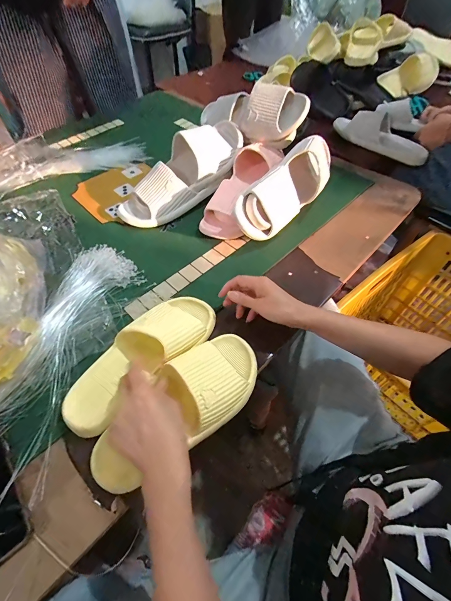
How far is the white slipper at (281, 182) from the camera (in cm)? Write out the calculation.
Edge pixels: (240, 230), (329, 150)
Real size across the line of sight ≈ 24.3 cm
Size in the image = √((329 - 240)² + (230 - 150)²) = 120 px
Focal length ≈ 280 px
Distance from the camera = focal length · real size / size in the image = 280 · 24.3 / 120 = 56.7 cm
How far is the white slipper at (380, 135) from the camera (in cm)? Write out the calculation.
Edge pixels: (334, 120), (426, 160)
Real size across the line of sight ≈ 26.9 cm
Size in the image = √((426 - 334)² + (160 - 120)²) = 100 px
Distance from the camera = focal length · real size / size in the image = 280 · 26.9 / 100 = 75.3 cm
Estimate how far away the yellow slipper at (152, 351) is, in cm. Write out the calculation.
Edge pixels: (65, 423), (202, 300)
Real size across the line of sight ≈ 27.2 cm
Size in the image = √((202 - 65)² + (423 - 300)²) = 184 px
Distance from the camera = focal length · real size / size in the image = 280 · 27.2 / 184 = 41.4 cm
